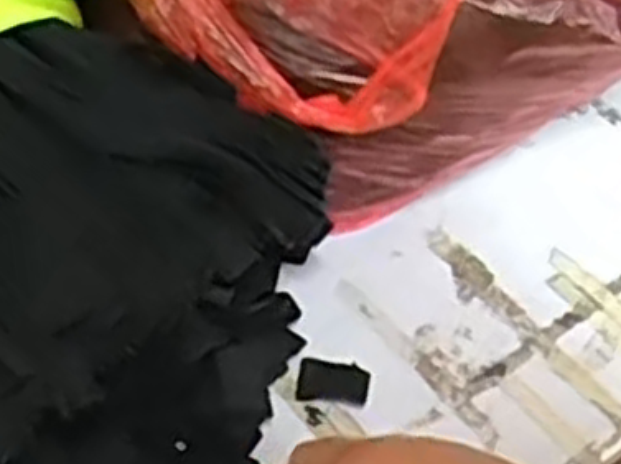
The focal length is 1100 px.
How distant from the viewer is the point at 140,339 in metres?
0.41

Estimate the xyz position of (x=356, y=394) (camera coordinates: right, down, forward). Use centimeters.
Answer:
(1.9, 6.8, 46.5)

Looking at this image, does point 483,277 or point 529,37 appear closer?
point 529,37

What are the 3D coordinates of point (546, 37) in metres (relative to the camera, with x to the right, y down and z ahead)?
(0.092, -0.076, 0.437)

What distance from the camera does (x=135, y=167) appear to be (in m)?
0.44

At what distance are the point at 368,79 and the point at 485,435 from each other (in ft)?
0.50

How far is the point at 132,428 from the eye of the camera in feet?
1.43

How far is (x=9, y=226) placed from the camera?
1.333ft

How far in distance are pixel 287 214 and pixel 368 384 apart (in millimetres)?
82

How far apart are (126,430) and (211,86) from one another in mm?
142

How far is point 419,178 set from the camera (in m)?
0.49

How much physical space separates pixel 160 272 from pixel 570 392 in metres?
0.18

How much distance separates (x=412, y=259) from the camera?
506 millimetres

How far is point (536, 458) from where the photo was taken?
1.490 ft

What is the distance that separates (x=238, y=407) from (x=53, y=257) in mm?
99

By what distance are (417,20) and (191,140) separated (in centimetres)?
10.1

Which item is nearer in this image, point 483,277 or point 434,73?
point 434,73

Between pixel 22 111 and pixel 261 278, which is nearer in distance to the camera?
pixel 22 111

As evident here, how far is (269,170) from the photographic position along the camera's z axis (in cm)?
44.3

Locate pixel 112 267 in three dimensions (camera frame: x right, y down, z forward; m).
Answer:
(-0.074, 0.013, 0.411)

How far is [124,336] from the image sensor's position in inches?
16.25
